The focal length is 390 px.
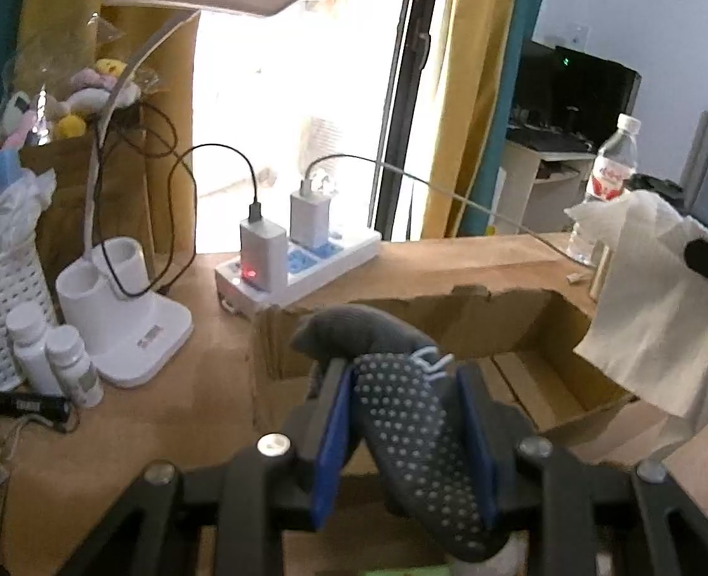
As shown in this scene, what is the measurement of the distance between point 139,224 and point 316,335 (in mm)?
305

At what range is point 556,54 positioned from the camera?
143.8cm

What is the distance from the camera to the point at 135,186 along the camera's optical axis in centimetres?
32.2

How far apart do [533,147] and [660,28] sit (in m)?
1.285

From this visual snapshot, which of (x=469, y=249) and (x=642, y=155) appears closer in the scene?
(x=469, y=249)

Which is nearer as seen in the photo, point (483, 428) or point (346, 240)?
point (483, 428)

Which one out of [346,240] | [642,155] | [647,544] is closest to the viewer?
[647,544]

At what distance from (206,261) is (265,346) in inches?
8.05

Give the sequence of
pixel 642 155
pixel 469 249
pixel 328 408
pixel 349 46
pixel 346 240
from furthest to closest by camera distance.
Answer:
pixel 642 155
pixel 349 46
pixel 469 249
pixel 346 240
pixel 328 408

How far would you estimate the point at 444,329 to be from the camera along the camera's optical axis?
0.301 metres

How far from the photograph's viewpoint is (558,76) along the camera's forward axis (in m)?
1.486

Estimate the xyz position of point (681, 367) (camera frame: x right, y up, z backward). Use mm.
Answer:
(182, -47, -158)

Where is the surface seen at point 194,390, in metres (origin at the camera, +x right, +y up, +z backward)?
(-0.127, -0.080, -0.280)

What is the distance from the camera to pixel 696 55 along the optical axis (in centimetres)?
111.7

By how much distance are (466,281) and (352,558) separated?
0.332 meters

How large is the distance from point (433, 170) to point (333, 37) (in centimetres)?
87.0

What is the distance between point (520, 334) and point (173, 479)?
31.8 cm

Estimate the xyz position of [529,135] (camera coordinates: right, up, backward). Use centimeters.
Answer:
(64.9, 57.7, -127.7)

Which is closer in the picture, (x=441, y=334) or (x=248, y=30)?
(x=441, y=334)

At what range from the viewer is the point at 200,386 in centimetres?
28.5

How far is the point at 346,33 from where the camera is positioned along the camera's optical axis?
135.1cm

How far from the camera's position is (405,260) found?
470mm

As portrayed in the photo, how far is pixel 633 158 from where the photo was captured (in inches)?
15.63
